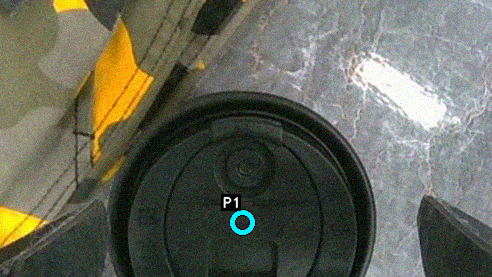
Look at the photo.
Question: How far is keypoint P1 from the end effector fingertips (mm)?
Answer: 20 mm

